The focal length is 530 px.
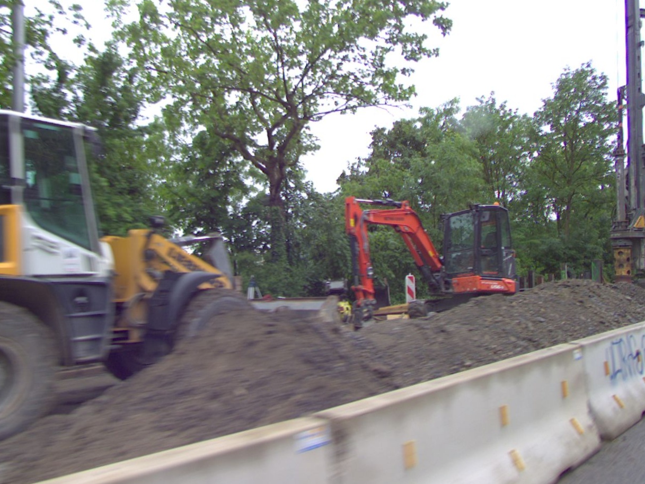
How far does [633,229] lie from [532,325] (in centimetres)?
2870

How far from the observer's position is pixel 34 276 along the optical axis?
4.85m

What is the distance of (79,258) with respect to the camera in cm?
512

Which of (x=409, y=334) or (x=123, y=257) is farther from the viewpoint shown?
(x=123, y=257)

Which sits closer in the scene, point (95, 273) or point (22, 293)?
point (22, 293)

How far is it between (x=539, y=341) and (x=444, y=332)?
1.36 metres

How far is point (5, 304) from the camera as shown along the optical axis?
14.0 ft

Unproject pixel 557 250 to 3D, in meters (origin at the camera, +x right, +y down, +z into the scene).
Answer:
(14.36, 0.56, 35.04)

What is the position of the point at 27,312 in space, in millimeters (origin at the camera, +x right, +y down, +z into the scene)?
(-2969, 679, 4944)

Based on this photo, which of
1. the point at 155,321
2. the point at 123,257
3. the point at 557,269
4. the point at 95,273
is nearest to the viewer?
the point at 95,273

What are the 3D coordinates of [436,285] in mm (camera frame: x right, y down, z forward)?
(2535, 965, 12393)

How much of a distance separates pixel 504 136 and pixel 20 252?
110 ft

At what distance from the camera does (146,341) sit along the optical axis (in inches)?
229

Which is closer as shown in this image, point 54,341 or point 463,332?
point 54,341

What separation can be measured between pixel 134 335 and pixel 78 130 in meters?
2.31

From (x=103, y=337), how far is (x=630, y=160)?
34.5 meters

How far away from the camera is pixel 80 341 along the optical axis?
4.78 meters

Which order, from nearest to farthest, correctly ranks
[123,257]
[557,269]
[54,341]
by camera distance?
[54,341] → [123,257] → [557,269]

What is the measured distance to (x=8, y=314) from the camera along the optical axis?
419 cm

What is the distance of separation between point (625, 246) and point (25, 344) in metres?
33.2

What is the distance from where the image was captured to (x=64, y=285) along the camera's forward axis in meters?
4.67

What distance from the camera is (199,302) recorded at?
227 inches

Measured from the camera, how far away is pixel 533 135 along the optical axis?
41146 mm
